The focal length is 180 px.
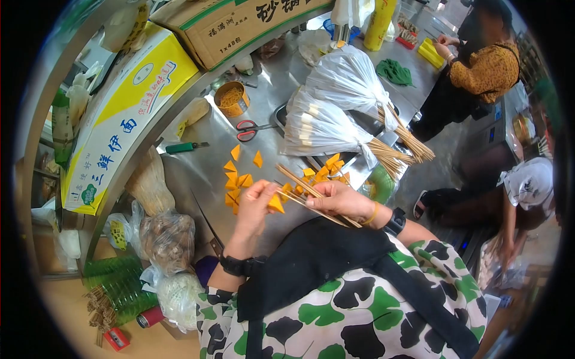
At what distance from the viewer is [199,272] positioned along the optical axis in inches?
19.86

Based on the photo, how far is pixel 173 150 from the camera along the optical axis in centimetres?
62.5

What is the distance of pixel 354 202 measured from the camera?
0.30 metres

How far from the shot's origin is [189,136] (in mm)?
662

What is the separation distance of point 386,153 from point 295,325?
0.49 metres

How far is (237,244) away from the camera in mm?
313

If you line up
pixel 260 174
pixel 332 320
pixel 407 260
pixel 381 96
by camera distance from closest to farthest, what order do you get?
1. pixel 332 320
2. pixel 407 260
3. pixel 381 96
4. pixel 260 174

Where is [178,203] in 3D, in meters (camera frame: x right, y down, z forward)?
(-0.413, 0.108, 0.605)

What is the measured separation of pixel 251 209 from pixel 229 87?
519 millimetres

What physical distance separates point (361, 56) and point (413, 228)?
43.3 centimetres

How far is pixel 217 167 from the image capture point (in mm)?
609

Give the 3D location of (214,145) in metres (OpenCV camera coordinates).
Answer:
(-0.263, -0.110, 0.625)

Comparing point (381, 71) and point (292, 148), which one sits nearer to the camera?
point (292, 148)

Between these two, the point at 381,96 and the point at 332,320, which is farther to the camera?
the point at 381,96

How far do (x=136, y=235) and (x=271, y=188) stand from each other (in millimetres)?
583

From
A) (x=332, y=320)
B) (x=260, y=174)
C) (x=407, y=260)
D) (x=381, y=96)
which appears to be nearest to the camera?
(x=332, y=320)

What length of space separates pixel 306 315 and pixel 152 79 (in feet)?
1.54

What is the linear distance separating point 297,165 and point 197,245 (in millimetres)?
481

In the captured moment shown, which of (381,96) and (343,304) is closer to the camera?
(343,304)

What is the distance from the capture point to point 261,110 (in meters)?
0.63

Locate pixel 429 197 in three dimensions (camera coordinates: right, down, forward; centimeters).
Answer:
(122.1, 18.6, 121.6)

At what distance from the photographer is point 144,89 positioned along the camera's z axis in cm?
25.6

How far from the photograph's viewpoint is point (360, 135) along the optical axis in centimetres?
45.5
